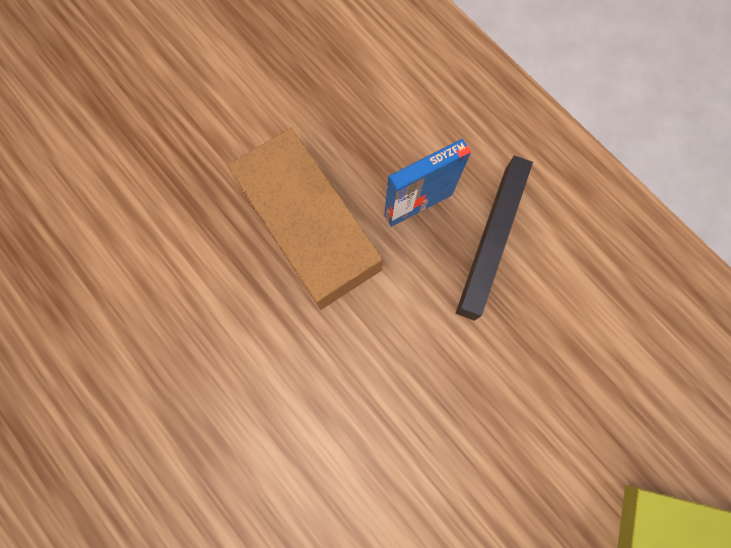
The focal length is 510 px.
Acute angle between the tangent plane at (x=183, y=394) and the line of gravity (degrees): 90 degrees
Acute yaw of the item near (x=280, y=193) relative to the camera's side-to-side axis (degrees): 56 degrees
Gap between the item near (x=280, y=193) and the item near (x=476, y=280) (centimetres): 5.3 cm
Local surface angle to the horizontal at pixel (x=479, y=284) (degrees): 0 degrees
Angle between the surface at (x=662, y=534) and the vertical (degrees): 90 degrees
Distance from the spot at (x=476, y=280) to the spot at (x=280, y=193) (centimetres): 12.9 cm
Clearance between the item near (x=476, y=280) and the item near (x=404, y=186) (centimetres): 2.7 cm
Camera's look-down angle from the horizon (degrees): 77 degrees
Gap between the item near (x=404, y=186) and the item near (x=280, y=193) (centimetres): 2.1 cm
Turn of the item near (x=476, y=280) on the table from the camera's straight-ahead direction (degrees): 21 degrees
